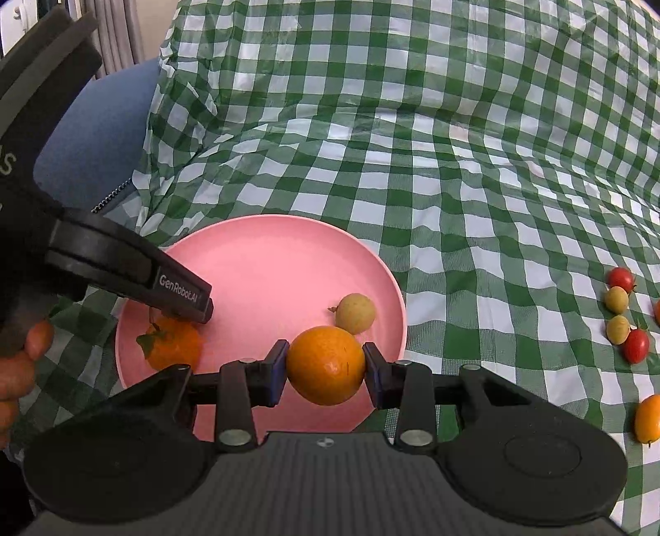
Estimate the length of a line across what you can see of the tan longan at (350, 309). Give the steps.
Actual size: about 2.7 cm
Opposite edges: (341, 299), (368, 329)
Size in the image = sqrt((368 - 341)^2 + (329 - 299)^2) = 40 px
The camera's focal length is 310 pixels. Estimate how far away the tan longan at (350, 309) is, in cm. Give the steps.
Depth = focal length * actual size / size in the image = 310 * 2.7 / 40 = 20.9 cm
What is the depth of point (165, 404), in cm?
6.7
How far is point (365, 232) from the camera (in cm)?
28.9
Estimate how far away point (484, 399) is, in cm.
6.9
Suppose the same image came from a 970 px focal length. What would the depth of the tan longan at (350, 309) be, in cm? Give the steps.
Depth = focal length * actual size / size in the image = 970 * 2.7 / 40 = 65.5 cm
